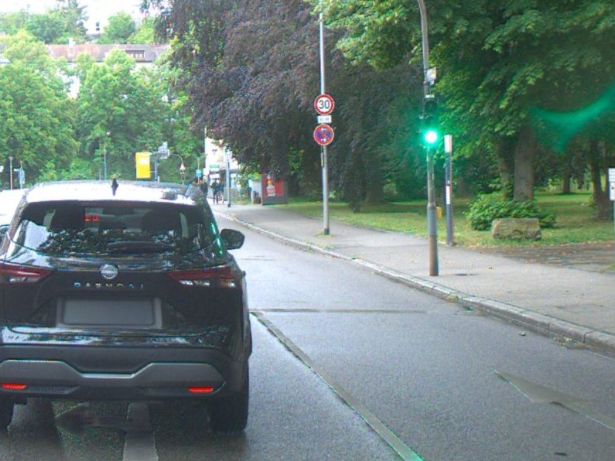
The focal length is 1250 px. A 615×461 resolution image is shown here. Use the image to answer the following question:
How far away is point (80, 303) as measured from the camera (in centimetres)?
734

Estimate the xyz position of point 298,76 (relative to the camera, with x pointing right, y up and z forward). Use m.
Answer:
(-0.32, 5.20, 44.47)

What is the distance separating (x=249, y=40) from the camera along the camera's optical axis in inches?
1908

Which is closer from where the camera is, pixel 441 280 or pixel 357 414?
pixel 357 414

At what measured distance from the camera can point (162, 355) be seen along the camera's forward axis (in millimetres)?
7312

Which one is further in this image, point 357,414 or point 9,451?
point 357,414

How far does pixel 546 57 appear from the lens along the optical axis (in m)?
32.9

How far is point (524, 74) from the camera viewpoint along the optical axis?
32.8 metres

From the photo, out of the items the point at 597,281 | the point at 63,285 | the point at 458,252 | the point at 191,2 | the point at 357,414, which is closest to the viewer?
the point at 63,285

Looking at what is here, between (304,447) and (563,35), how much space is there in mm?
26736

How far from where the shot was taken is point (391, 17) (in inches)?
1228

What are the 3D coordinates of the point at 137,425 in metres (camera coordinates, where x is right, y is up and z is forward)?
(-1.11, -1.21, 8.15)

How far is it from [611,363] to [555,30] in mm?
21298

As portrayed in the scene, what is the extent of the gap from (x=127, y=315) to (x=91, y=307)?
8.6 inches

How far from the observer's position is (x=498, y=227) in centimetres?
2981

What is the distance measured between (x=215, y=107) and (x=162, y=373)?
5596cm

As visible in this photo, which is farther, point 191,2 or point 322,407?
point 191,2

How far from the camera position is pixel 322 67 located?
147 feet

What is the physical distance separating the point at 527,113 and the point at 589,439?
83.1 ft

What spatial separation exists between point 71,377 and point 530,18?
84.4 ft

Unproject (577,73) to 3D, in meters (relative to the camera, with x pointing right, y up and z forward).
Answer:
(6.80, 3.81, 32.75)

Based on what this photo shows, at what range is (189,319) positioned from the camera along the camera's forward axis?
743cm

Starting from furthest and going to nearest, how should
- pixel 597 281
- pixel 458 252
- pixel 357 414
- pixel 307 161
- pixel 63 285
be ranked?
pixel 307 161 → pixel 458 252 → pixel 597 281 → pixel 357 414 → pixel 63 285
